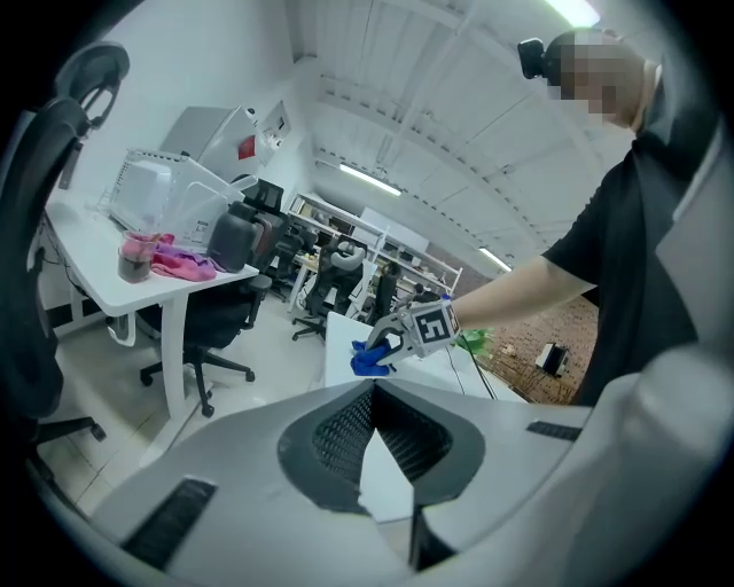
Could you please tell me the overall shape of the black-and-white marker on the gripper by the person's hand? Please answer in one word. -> Square
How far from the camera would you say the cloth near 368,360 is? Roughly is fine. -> Somewhere near 0.3 m.
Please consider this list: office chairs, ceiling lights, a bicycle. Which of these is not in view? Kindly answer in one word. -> Bicycle
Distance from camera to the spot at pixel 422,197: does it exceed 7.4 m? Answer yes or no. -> No.
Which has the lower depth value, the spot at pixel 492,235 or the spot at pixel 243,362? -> The spot at pixel 243,362 is the nearer one.
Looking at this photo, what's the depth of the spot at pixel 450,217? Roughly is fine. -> Its depth is about 3.5 m.
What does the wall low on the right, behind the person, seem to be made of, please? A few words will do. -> Brown bricks
